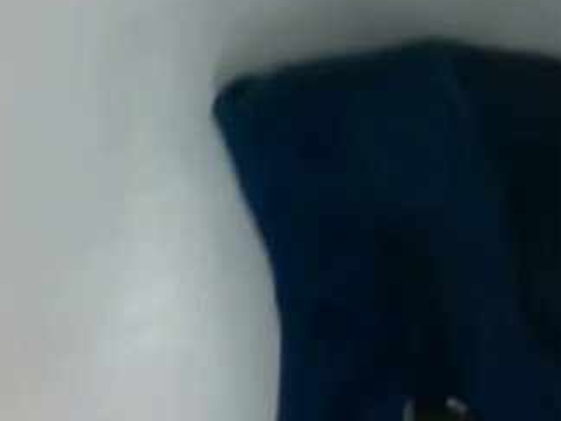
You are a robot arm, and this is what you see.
**Question:** how far is it point (421, 302) to the rag at (457, 278)
Round it.
**Answer:** 1 cm

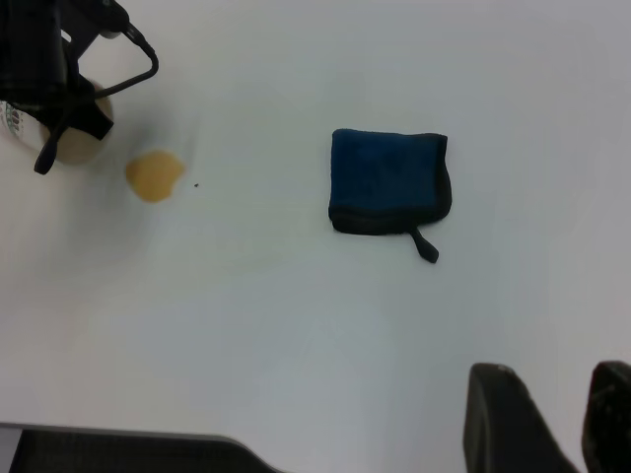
**Question:** how far is it point (142, 185) to point (43, 35)
a. 5 cm
b. 10 cm
c. 20 cm
d. 3 cm
**Answer:** c

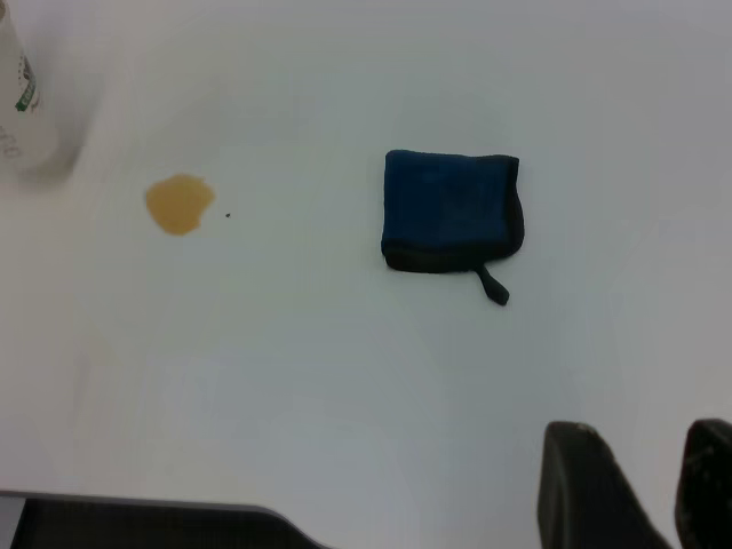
**Question:** how far is it the stain at (178, 205) to the rag at (450, 212)
a. 13 cm
b. 4 cm
c. 24 cm
d. 7 cm
**Answer:** c

